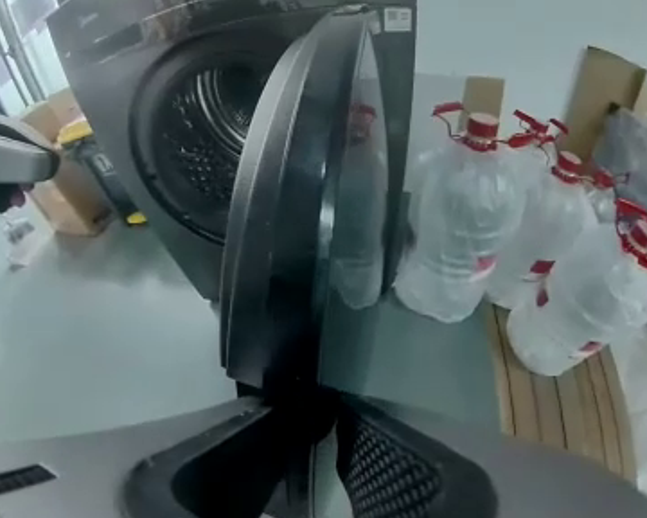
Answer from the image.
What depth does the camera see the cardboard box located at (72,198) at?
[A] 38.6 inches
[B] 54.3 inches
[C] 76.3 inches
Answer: A
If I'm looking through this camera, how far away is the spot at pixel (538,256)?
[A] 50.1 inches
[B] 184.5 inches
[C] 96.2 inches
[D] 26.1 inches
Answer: D
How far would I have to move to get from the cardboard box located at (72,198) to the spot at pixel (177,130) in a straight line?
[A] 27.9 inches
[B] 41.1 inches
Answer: B
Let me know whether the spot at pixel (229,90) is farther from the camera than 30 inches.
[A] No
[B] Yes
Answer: A
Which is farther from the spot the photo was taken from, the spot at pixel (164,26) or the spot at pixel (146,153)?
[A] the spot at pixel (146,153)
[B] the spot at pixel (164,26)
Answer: A
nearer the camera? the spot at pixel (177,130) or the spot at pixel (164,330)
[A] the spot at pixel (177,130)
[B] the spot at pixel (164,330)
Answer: A
